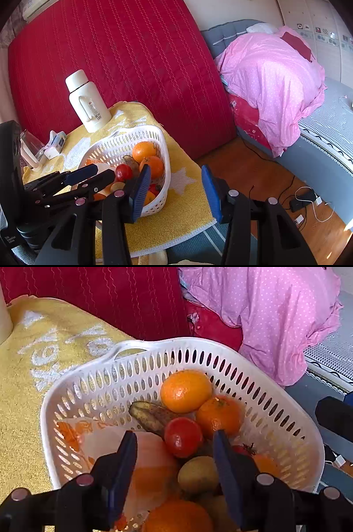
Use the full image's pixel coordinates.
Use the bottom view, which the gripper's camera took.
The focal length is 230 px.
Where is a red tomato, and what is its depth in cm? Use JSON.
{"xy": [183, 437], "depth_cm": 15.3}
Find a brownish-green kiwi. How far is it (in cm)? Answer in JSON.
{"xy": [198, 474], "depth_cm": 13.5}
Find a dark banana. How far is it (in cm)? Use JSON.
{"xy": [147, 417], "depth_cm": 18.7}
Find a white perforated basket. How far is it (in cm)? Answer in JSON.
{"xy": [88, 389], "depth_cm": 17.4}
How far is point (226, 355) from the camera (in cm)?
20.1
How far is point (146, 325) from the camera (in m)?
1.02
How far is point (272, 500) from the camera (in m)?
0.06
